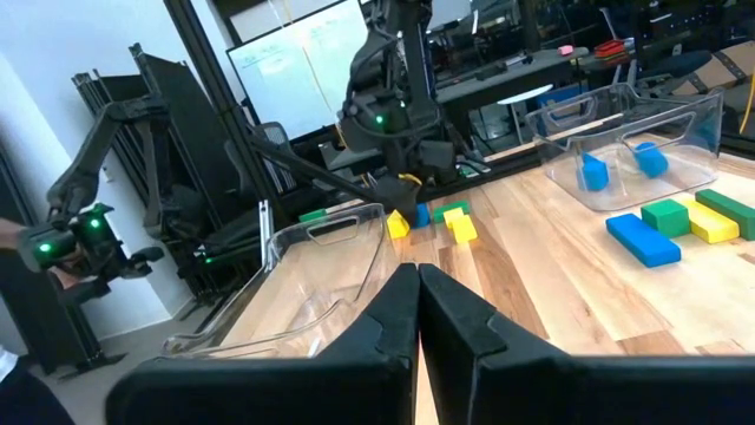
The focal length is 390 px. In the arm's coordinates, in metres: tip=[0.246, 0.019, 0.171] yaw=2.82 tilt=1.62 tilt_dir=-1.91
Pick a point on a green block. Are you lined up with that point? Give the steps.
Green block: at (664, 214)
Going straight down, the gripper lands: below the picture
Gap right in the picture ≈ 0.234 m
Gap up in the picture ≈ 0.269 m
Picture right, in the arm's axes = (cos(yaw), sin(yaw)) = (cos(2.82), sin(2.82)) = (-0.949, 0.316)
Picture up, in the arm's axes = (-sin(yaw), cos(yaw)) = (-0.316, -0.949)
Move = gap right × picture right + gap up × picture up = 0.234 × (-0.949, 0.316) + 0.269 × (-0.316, -0.949) = (-0.307, -0.181) m
Target = tip + move = (0.246, 0.019) + (-0.307, -0.181) = (-0.061, -0.162) m
Length of the move = √((-0.307)² + (-0.181)²) = 0.356 m
Lined up (within 0.02 m)? 0.356 ≥ 0.02, so no
